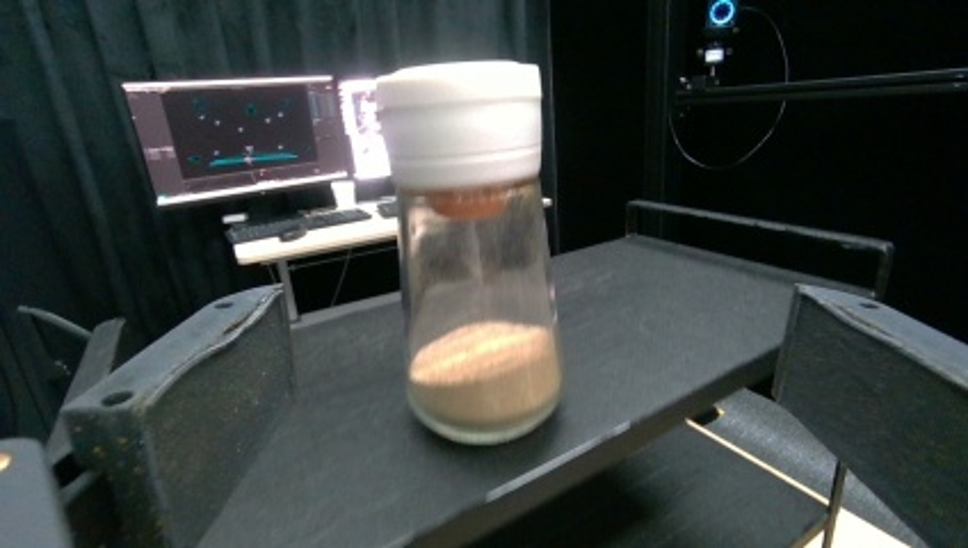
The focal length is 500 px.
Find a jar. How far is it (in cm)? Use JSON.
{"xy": [480, 254], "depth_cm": 16.6}
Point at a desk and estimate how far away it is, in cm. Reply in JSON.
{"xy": [320, 238], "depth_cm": 147.5}
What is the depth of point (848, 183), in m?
1.07
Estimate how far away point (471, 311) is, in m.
0.17
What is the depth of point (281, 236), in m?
1.49
